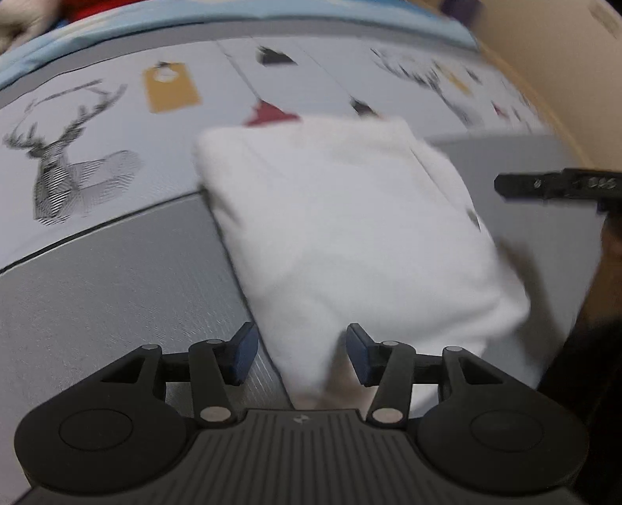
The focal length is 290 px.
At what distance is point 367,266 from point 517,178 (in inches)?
7.19

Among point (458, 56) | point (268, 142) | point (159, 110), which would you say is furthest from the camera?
point (458, 56)

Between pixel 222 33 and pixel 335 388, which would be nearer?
pixel 335 388

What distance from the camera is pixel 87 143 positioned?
0.22 m

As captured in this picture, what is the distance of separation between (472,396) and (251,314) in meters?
0.16

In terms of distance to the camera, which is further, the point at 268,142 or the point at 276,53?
the point at 276,53

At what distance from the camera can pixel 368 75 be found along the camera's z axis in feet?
1.37

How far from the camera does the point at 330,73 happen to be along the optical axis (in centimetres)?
38.8

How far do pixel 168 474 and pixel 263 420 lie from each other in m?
0.03

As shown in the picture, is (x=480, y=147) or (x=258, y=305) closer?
(x=258, y=305)

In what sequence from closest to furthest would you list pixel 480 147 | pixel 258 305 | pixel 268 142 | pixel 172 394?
pixel 172 394 < pixel 258 305 < pixel 268 142 < pixel 480 147

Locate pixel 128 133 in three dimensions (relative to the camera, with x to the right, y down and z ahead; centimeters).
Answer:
(-18.6, -12.4, 24.1)

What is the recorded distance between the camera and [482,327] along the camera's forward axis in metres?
0.21

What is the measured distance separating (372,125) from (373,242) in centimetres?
14.1

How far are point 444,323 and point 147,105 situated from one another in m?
0.37

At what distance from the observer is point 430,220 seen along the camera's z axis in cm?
23.7

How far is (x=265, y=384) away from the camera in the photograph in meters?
0.17

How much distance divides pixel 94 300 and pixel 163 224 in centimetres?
8.2

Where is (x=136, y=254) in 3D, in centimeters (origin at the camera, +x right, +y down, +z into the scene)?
(-13.2, 0.1, 19.4)

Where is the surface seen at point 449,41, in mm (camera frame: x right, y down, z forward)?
(492, -745, 746)

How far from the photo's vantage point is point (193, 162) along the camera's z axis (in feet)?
0.80

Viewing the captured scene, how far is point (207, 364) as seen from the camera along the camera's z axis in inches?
3.20

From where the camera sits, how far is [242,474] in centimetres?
4.3
